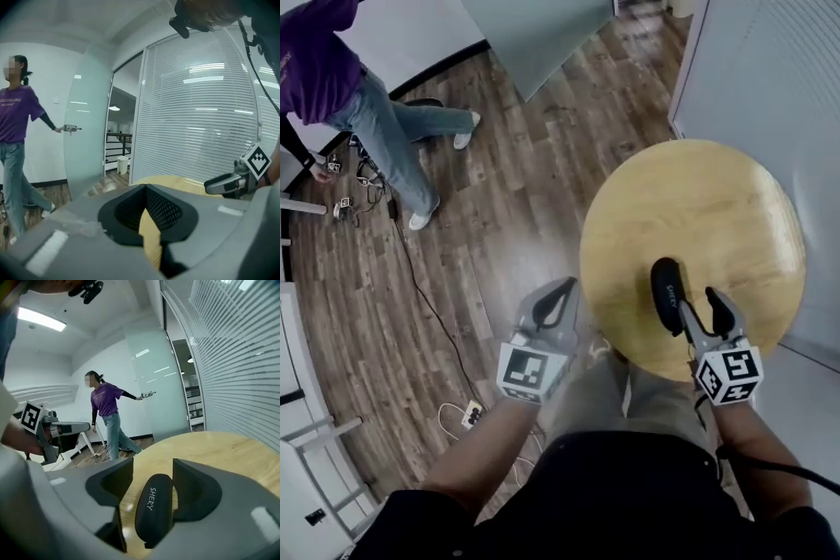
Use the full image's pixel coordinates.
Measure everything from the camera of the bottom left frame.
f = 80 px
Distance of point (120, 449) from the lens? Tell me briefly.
Estimated at 1.88 m.

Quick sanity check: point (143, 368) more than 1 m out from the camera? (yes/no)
Yes

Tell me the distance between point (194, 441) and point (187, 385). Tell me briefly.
roughly 1.82 m

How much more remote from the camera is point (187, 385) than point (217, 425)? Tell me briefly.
Depth difference is 1.14 m.

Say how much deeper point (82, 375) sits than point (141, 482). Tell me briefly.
Roughly 1.80 m.

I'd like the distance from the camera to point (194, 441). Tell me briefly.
Approximately 0.31 m.

